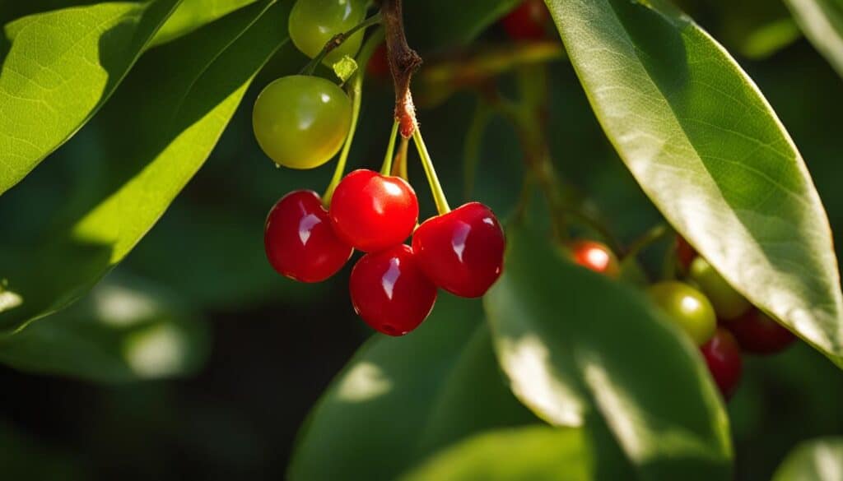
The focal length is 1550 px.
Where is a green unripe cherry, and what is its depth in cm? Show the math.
Location: (301, 121)
Edge pixels: (254, 131), (351, 109)
Apparent size = √((351 - 254)² + (131 - 109)²) = 99 px
Real size ≈ 1.8 cm
Depth = focal length · real size / apparent size = 1550 · 1.8 / 99 = 28.2 cm
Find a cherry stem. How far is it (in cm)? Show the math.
Location: (356, 111)
Edge pixels: (327, 205), (378, 29)
Apparent size = √((378 - 327)² + (205 - 29)²) = 183 px
Real size ≈ 3.5 cm
Depth = focal length · real size / apparent size = 1550 · 3.5 / 183 = 29.6 cm
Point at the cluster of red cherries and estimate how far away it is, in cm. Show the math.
Location: (387, 255)
Edge pixels: (266, 227), (501, 267)
Apparent size = √((501 - 266)² + (267 - 227)²) = 238 px
Real size ≈ 4.4 cm
Depth = focal length · real size / apparent size = 1550 · 4.4 / 238 = 28.7 cm
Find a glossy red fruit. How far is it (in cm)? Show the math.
Location: (462, 249)
Edge pixels: (449, 212), (478, 297)
Apparent size = √((478 - 449)² + (297 - 212)²) = 90 px
Real size ≈ 1.6 cm
Depth = focal length · real size / apparent size = 1550 · 1.6 / 90 = 27.6 cm
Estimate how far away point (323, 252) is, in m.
0.289
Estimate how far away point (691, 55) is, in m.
0.274
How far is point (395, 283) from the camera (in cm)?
28.2
